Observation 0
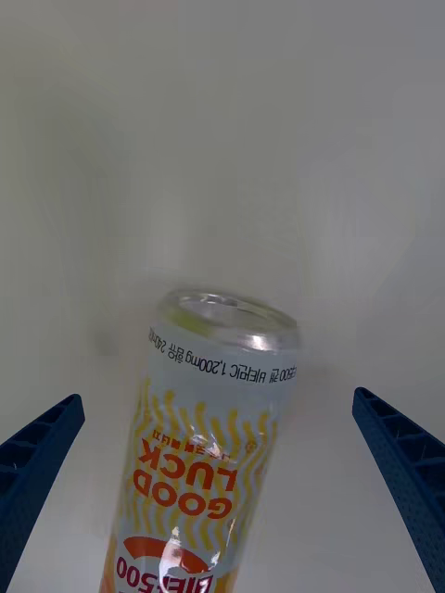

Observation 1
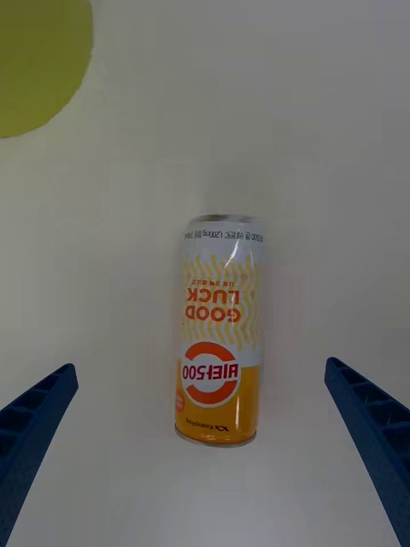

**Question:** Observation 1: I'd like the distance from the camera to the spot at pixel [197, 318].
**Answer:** Around 19.7 cm.

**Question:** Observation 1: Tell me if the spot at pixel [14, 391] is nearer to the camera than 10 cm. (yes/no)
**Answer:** No.

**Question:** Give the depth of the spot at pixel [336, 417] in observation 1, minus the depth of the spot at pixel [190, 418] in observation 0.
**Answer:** 11.6 cm.

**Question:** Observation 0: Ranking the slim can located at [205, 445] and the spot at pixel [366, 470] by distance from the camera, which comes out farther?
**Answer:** The spot at pixel [366, 470].

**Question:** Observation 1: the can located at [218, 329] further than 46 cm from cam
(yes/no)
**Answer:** No.

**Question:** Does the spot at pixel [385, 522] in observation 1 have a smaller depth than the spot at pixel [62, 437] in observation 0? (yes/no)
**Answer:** No.

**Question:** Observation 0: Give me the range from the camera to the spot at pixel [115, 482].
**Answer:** Around 16.7 cm.

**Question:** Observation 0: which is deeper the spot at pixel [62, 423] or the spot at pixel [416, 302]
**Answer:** The spot at pixel [416, 302].

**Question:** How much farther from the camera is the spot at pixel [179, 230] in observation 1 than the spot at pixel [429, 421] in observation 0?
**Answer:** 9.0 cm.

